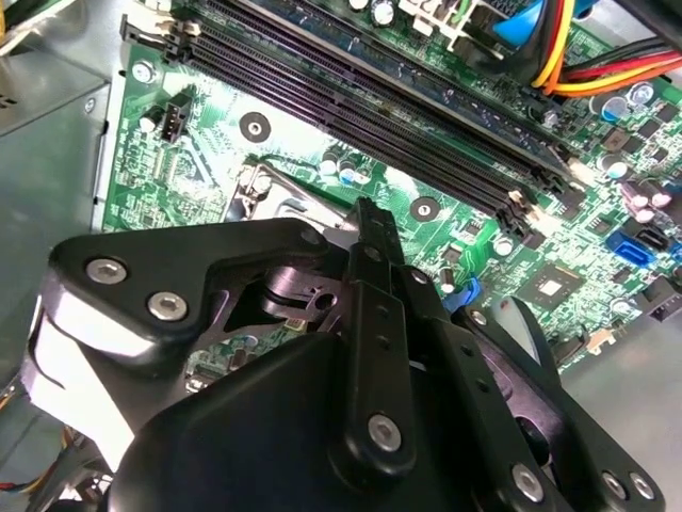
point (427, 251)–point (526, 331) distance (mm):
54
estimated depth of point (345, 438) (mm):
61
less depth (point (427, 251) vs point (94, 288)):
point (94, 288)
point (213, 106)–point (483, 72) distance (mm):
96
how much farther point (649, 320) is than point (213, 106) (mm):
39
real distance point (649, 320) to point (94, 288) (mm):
228
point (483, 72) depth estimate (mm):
122
